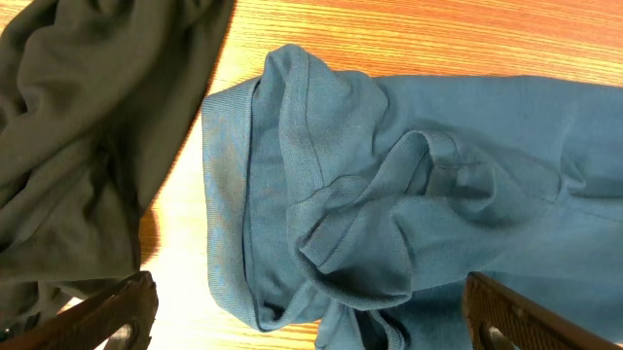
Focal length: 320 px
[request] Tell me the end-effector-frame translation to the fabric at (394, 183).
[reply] 62 millimetres right, 37 millimetres down and 139 millimetres forward.
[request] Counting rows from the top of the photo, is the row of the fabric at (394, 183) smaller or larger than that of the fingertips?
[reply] Smaller.
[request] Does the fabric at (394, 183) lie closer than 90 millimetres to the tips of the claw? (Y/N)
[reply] N.
